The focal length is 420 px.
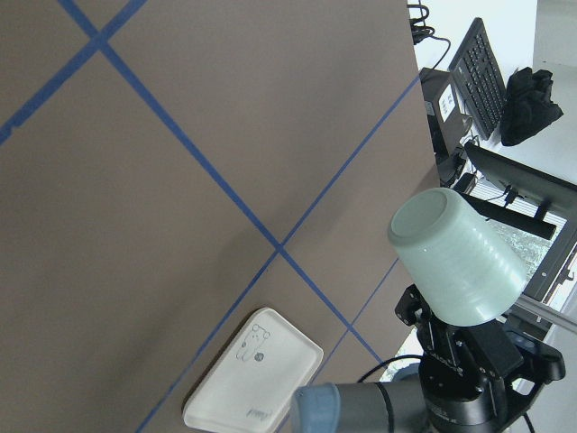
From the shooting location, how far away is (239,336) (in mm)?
680

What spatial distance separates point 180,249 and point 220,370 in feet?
0.857

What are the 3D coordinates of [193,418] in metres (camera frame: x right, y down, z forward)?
(-0.155, 0.325, 0.680)

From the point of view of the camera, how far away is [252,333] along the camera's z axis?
0.706 m

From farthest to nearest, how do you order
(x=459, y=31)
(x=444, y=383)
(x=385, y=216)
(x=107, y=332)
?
(x=459, y=31) → (x=385, y=216) → (x=107, y=332) → (x=444, y=383)

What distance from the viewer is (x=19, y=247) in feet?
1.284

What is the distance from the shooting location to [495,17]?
107.9 cm

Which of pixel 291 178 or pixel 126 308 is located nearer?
pixel 126 308

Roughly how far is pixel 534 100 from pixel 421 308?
1.199 meters

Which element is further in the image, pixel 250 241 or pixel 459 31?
pixel 459 31

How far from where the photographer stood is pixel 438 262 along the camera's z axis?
0.318 metres

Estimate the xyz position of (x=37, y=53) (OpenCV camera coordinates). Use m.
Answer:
(-0.205, -0.134, 0.340)

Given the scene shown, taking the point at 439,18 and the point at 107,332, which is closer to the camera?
the point at 107,332

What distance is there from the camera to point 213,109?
480 millimetres

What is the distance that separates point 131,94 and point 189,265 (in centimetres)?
23.4

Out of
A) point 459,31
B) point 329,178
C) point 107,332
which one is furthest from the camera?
point 459,31

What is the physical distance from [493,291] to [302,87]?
0.364m

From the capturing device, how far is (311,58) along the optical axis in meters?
0.554

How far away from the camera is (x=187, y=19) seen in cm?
41.6

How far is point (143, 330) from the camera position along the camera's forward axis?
541 millimetres

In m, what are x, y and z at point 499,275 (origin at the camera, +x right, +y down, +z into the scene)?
(0.160, 0.044, 0.318)

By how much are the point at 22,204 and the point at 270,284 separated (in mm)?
397

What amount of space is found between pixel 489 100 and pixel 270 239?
93.6 centimetres
